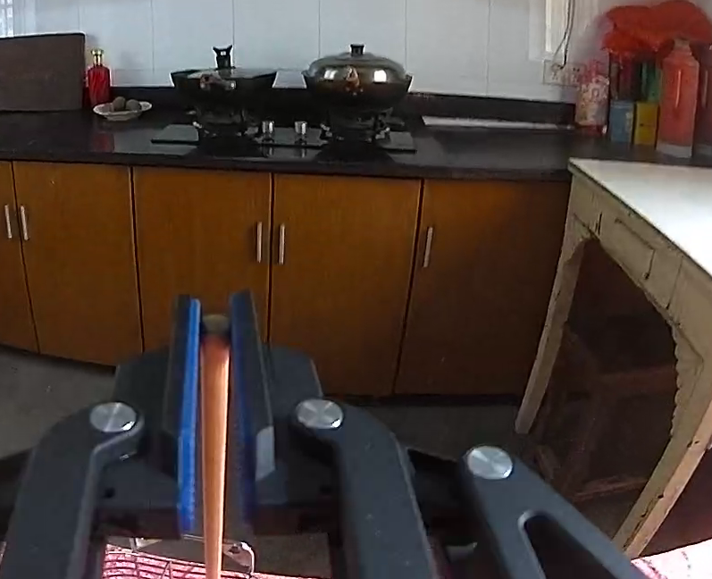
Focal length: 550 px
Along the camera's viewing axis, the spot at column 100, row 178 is 4.4 feet out.
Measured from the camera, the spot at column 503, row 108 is 5.9 feet away.
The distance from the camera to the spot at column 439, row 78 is 5.8 feet.
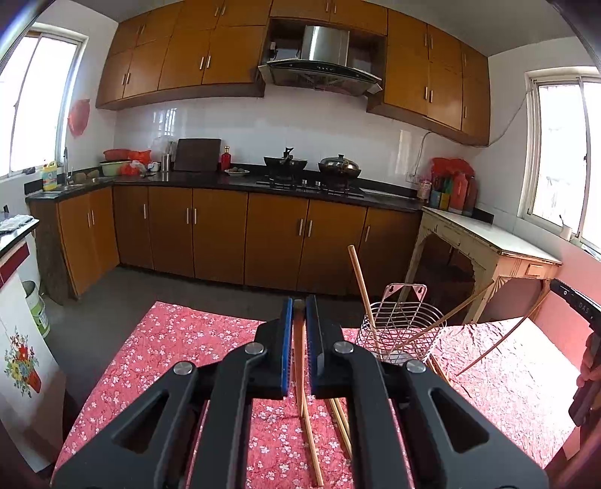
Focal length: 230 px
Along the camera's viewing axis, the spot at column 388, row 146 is 6.0 feet out.
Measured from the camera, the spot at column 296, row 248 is 5.0 feet away.
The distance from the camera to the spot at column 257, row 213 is 4.7 feet.
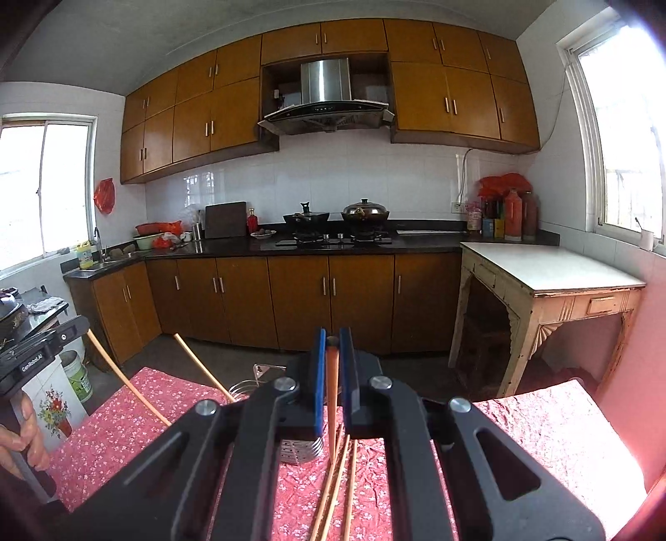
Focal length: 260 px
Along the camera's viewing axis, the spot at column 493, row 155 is 5.4 feet out.
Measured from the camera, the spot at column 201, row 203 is 6.9 feet away.
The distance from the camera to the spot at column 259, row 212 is 6.7 feet.
